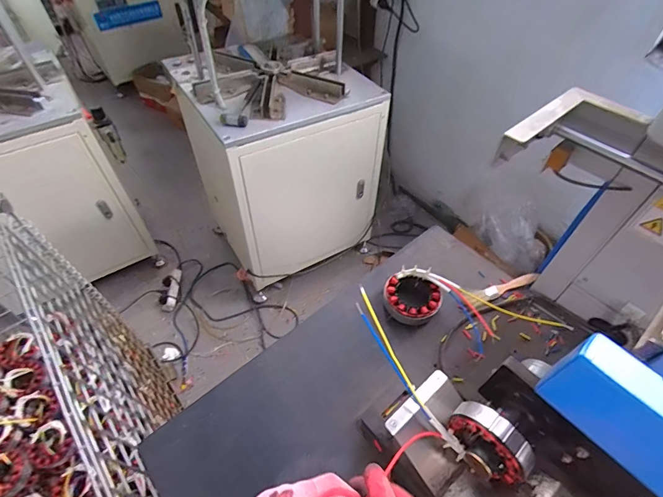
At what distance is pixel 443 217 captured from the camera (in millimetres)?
1767

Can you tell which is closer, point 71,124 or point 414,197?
point 71,124

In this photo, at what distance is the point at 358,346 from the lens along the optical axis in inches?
21.77

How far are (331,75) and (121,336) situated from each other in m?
1.041

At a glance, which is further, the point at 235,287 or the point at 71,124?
the point at 235,287

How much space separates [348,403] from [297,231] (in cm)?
92.0

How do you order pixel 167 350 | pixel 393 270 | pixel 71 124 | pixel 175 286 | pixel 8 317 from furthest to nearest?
pixel 175 286 > pixel 167 350 > pixel 71 124 > pixel 8 317 > pixel 393 270

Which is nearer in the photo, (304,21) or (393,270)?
(393,270)

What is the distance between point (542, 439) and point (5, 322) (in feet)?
3.751

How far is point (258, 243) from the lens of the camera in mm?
1304

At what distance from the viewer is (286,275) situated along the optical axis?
4.935 ft

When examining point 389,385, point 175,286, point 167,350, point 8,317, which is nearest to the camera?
point 389,385

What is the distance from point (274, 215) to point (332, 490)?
101.5 centimetres

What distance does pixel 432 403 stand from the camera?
1.483 ft

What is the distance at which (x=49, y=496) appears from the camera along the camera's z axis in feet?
2.547

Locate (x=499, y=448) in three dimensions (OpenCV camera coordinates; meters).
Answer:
(0.170, 0.204, 0.376)

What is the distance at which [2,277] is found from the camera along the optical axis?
2.740 feet

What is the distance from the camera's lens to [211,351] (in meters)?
1.410

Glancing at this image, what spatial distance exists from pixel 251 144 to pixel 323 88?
0.314m

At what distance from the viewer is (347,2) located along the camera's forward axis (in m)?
1.353

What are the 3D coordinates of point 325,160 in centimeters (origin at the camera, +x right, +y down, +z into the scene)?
(-1.8, -28.7, 120.8)

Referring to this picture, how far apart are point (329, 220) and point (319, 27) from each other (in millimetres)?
667

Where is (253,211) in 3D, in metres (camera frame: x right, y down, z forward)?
(-0.252, -0.122, 1.205)
